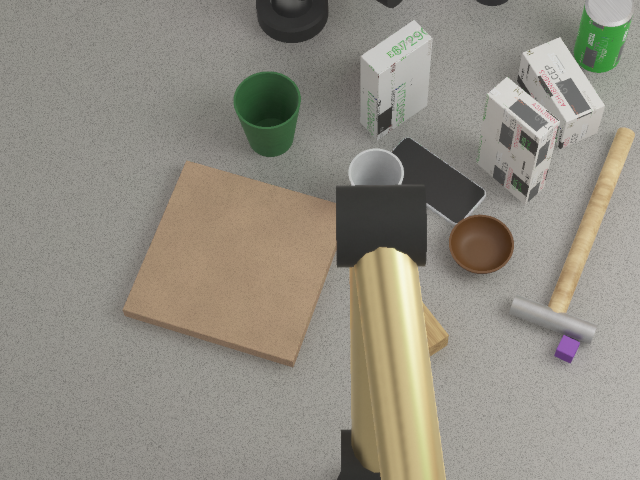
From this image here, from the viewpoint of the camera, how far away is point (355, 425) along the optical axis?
1568mm

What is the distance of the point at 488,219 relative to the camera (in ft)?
6.29

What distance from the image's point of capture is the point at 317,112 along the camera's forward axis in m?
2.02

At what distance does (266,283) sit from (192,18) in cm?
44.7

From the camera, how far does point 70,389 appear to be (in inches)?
72.87

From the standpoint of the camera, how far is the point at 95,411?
1.84 meters

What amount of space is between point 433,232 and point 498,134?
162 mm

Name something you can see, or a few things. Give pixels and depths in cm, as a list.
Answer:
- hammer (579, 253): 189.1 cm

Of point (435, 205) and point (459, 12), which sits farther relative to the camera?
point (459, 12)

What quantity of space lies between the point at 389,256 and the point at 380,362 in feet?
0.32

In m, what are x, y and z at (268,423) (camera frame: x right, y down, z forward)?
(-0.065, 0.230, 1.825)

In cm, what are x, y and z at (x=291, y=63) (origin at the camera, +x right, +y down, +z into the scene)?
(-4.0, -25.0, 206.1)

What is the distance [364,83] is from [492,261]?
0.947 feet

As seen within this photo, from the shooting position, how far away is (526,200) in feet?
6.37

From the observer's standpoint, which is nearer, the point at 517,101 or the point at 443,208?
the point at 517,101

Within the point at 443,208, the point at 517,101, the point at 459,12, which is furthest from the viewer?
the point at 459,12

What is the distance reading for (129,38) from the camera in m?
2.09

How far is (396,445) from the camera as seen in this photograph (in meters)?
1.31
